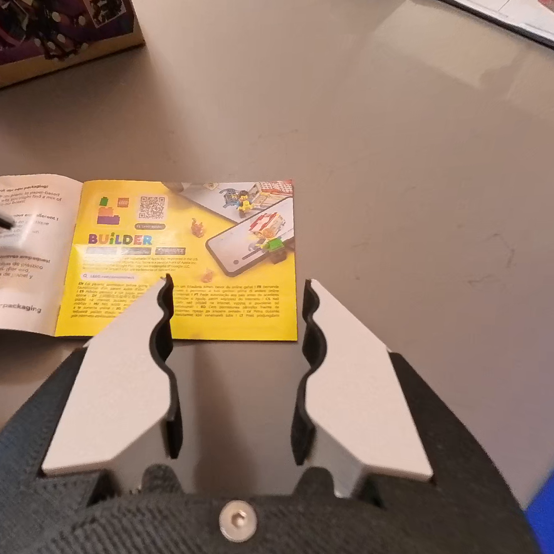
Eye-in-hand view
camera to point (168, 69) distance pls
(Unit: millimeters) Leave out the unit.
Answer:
243
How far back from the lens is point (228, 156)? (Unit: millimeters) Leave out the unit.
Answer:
214
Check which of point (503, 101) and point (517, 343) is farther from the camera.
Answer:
point (503, 101)
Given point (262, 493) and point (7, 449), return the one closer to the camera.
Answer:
point (7, 449)
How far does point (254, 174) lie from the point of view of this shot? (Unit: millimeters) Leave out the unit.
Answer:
210
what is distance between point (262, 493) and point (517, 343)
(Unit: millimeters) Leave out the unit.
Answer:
151
